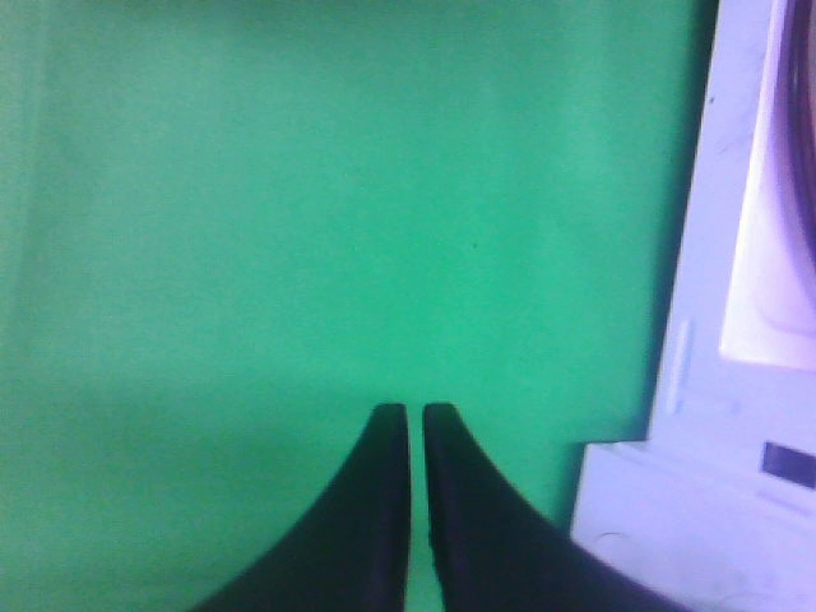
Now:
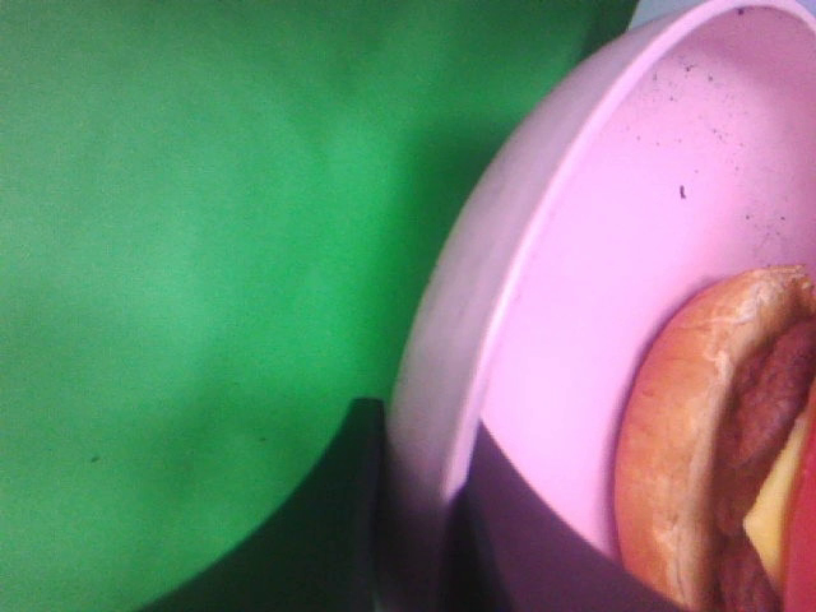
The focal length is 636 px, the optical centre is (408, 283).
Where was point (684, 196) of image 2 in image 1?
out of view
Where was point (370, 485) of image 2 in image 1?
on the gripper
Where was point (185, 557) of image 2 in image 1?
[531, 290]
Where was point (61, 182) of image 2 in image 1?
[443, 45]
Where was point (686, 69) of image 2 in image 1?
out of view
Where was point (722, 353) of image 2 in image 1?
out of view
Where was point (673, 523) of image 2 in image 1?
out of view
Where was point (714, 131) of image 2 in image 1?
out of view
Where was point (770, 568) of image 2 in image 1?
out of view
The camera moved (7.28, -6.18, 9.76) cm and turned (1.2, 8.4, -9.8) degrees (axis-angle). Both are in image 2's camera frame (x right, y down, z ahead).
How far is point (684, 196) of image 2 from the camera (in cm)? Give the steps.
Match in image 1: out of view, so can't triangulate
Estimated depth: about 16.4 cm
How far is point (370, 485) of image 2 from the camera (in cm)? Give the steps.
Match in image 1: it moves with the camera, so can't triangulate
Estimated depth: about 8.7 cm
